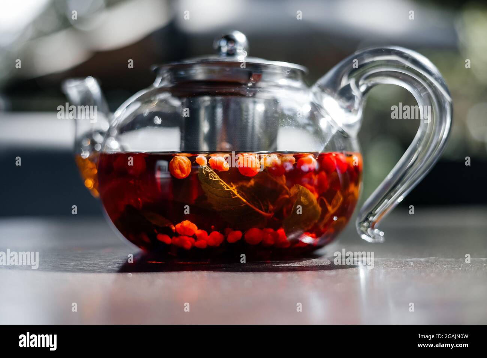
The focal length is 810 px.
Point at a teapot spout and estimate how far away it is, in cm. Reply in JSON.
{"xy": [87, 126], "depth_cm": 46.9}
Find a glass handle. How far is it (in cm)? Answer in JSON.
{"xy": [428, 132], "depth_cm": 39.8}
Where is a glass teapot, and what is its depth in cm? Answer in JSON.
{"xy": [250, 151], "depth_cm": 37.9}
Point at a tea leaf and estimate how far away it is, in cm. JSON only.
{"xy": [233, 200], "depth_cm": 37.4}
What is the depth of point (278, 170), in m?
0.381
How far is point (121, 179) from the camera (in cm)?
39.3
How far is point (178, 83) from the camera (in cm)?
41.1
